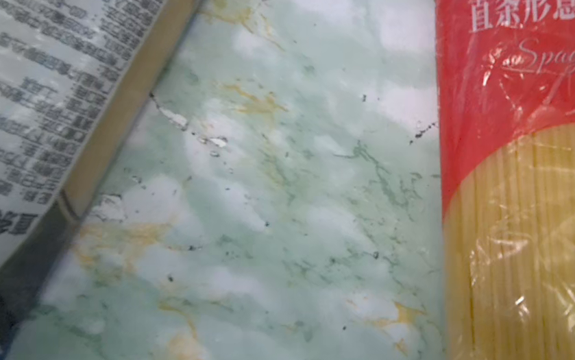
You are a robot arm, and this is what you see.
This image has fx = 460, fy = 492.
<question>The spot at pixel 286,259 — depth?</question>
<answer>0.173m, roughly.</answer>
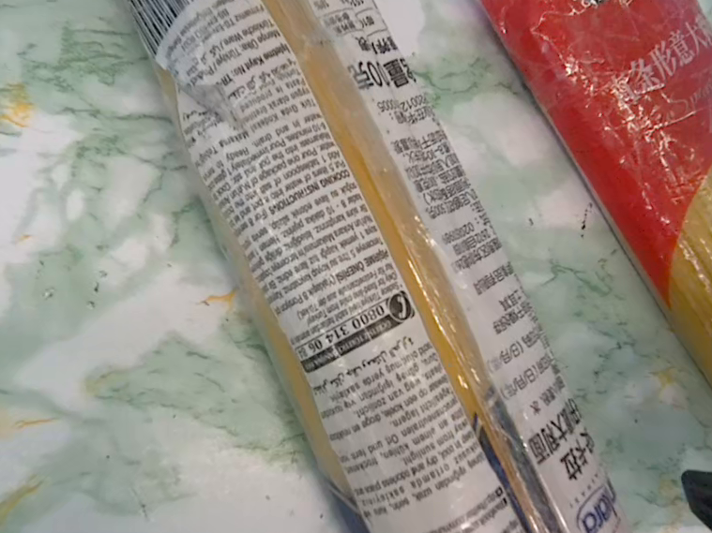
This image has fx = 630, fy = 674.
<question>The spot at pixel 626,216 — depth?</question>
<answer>0.235m, roughly.</answer>
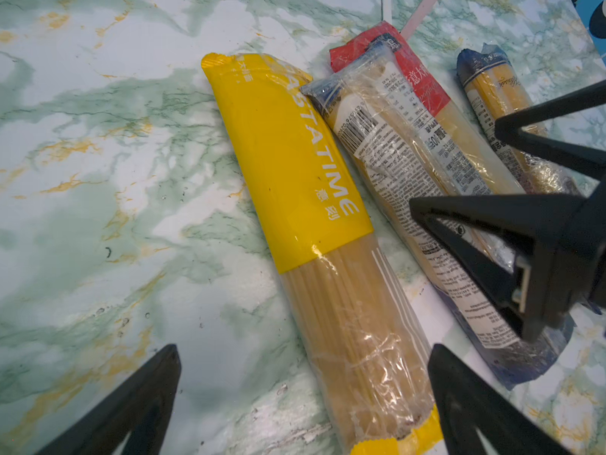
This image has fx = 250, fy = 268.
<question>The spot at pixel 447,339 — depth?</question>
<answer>0.212m, roughly.</answer>
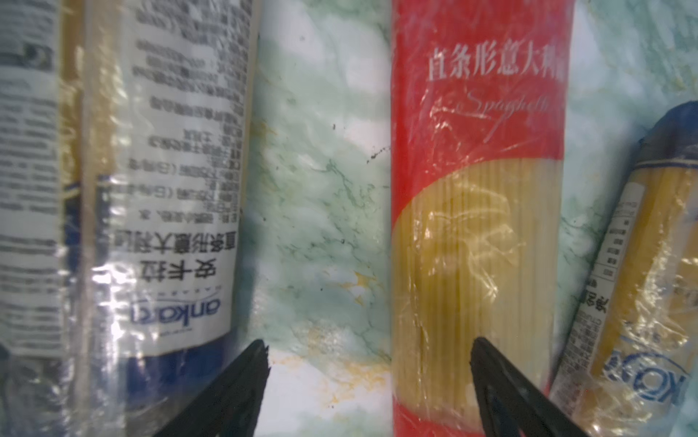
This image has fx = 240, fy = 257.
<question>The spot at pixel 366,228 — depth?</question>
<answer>0.127m, roughly.</answer>
